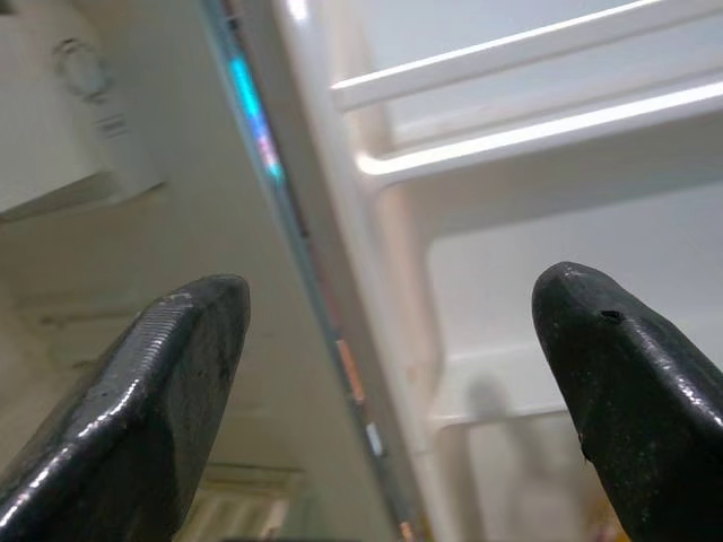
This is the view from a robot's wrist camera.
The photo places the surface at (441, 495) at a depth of 39 cm.
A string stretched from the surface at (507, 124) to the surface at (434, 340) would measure 19 cm.
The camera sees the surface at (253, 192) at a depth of 37 cm.
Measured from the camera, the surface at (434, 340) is 40 cm away.
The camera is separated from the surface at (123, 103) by 35 cm.
